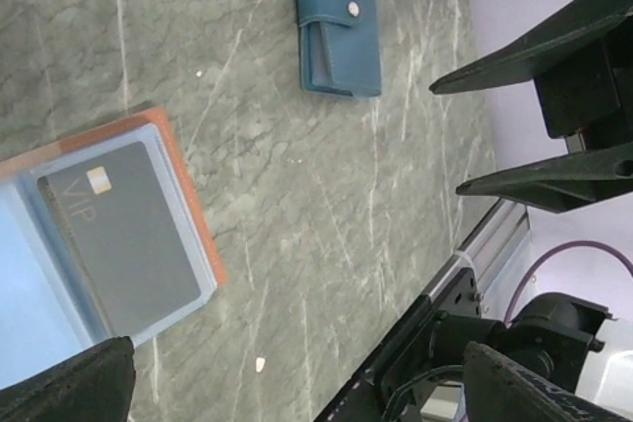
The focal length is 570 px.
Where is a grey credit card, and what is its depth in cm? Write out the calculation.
Position in the image: (105, 196)
Edge pixels: (88, 159), (162, 318)
Span in the image = √((162 − 88)² + (318 − 159)²) = 175 px
Actual span ≈ 8.4 cm
Depth = focal length × actual span / span in the image = 570 × 8.4 / 175 = 27.4 cm
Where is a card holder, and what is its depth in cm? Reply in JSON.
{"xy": [338, 24], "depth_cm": 38.1}
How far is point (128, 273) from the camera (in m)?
0.276
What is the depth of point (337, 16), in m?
0.375
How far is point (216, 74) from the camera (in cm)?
33.3
